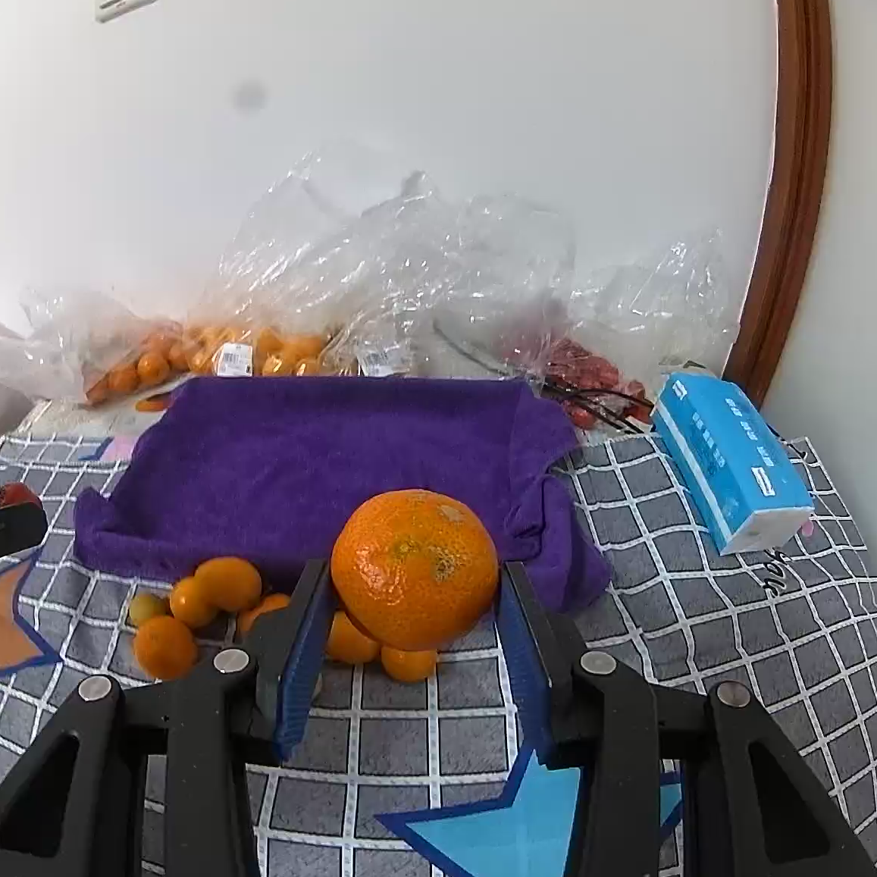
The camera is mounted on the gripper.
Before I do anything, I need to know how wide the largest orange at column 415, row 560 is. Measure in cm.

Around 3.9 cm.

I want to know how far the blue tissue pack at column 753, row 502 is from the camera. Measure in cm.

Around 26.4 cm.

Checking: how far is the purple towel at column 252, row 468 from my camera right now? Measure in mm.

Around 376 mm.

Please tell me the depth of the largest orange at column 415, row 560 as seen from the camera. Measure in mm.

Around 103 mm.

